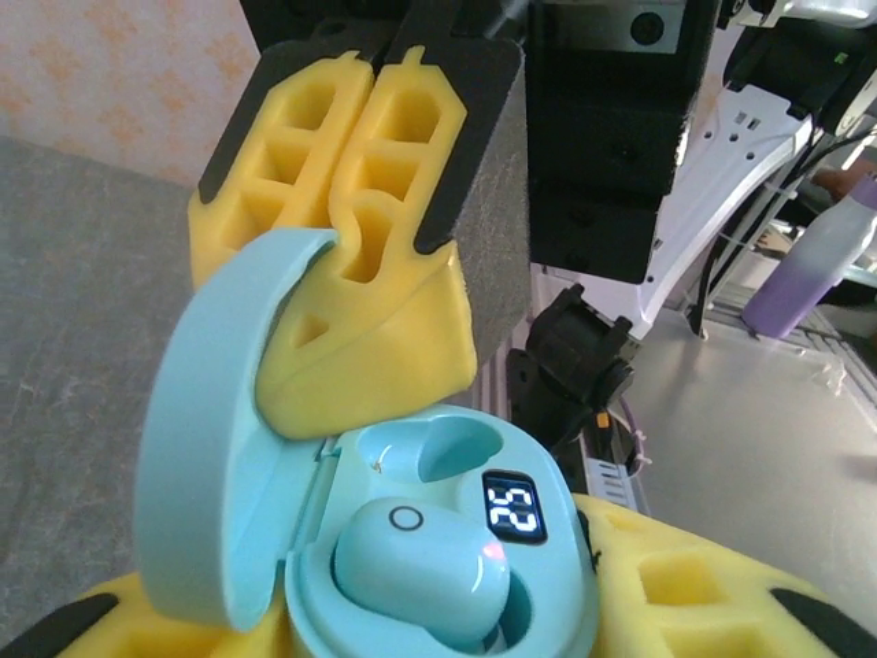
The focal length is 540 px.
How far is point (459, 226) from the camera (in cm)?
7.8
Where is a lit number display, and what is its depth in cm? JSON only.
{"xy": [514, 507], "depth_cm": 7.4}
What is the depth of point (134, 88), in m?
0.674
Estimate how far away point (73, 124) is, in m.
0.709
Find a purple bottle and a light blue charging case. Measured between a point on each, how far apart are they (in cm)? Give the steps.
Purple bottle: pixel (829, 247), depth ≈ 70.4 cm
Light blue charging case: pixel (548, 575), depth ≈ 6.4 cm
Difference in the image plane ≈ 52.9 cm
Depth difference = 70.4 - 6.4 = 64.0 cm
Total distance = √(difference in the image plane² + depth difference²) = √(52.9² + 64.0²) = 83.0 cm
